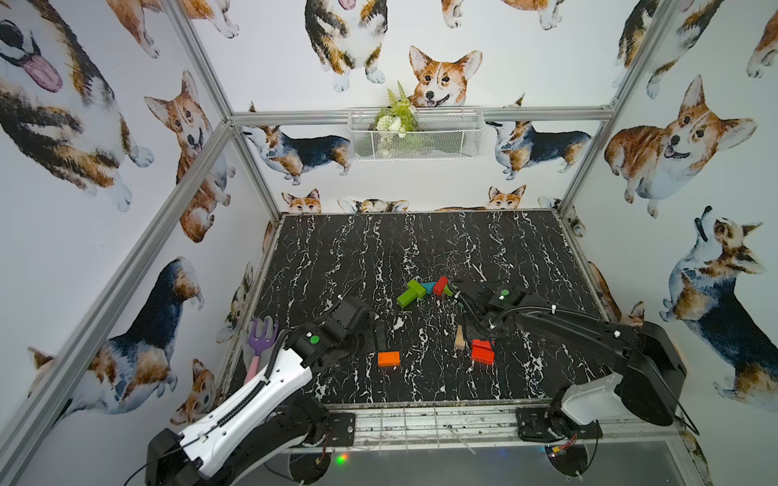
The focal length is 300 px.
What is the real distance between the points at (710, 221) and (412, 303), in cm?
77.2
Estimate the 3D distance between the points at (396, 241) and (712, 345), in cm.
89.8
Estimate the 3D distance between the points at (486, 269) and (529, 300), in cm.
49.1
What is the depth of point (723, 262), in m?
0.655
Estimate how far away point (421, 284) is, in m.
1.016
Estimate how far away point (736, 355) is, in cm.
63.2
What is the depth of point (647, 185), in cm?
85.8
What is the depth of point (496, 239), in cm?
115.3
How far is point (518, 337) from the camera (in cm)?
90.6
